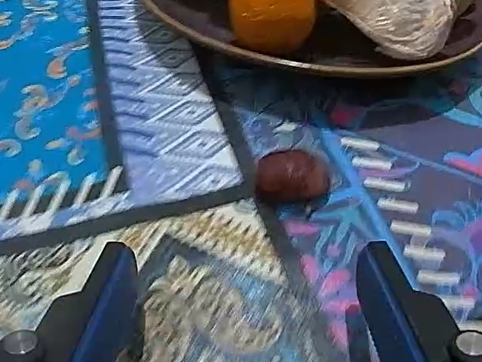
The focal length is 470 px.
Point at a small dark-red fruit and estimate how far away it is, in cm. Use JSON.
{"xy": [291, 176], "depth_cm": 15.3}
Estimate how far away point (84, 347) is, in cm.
7.6
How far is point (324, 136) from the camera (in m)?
0.180
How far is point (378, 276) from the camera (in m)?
0.101
